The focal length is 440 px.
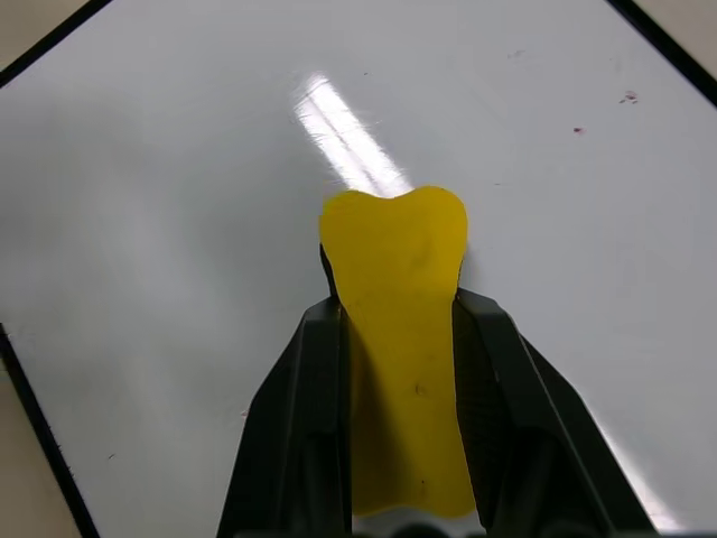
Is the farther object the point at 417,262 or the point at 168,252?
the point at 168,252

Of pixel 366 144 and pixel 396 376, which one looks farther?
pixel 366 144

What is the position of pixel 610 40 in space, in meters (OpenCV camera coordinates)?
(0.064, -0.057, 0.109)

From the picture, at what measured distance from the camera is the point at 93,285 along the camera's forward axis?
0.394 feet

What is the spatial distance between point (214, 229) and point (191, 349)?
0.104 feet

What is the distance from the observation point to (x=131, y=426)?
11.3 centimetres

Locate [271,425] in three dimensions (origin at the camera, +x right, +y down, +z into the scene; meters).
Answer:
(-0.012, 0.022, 0.063)

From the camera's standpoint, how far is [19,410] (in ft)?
0.390

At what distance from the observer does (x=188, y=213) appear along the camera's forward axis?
4.68 inches

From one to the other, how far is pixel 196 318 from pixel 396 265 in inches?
2.17

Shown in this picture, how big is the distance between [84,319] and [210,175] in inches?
2.04

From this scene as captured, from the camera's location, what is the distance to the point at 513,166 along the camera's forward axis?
0.109m

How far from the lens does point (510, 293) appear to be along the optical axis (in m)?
0.106

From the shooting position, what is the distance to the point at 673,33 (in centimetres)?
10.8

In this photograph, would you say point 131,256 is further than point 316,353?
Yes

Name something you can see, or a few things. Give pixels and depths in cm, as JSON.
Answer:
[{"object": "eraser", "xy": [397, 291], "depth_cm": 9.3}]

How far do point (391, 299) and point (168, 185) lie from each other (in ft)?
0.234

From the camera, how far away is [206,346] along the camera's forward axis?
4.43 inches
